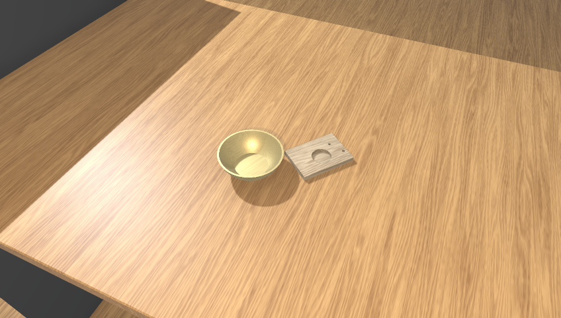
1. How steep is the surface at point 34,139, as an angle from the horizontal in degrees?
0 deg
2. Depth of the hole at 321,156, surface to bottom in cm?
0.6 centimeters
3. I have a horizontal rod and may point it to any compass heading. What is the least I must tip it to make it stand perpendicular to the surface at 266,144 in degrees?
35 deg
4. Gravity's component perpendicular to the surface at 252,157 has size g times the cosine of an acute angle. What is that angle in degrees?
0 deg
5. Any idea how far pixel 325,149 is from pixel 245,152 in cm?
13.8 centimeters
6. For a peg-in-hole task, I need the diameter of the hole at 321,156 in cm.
3.4 centimeters
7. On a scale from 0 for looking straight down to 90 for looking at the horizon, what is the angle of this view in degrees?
43 deg
